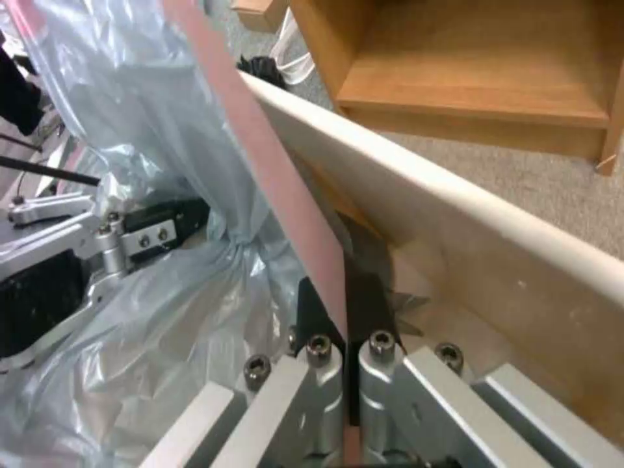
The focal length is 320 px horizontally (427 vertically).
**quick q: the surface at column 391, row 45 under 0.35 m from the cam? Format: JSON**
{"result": false}

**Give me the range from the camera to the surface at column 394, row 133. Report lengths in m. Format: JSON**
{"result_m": 0.562}

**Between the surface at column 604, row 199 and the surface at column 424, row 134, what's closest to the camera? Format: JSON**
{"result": "surface at column 604, row 199"}

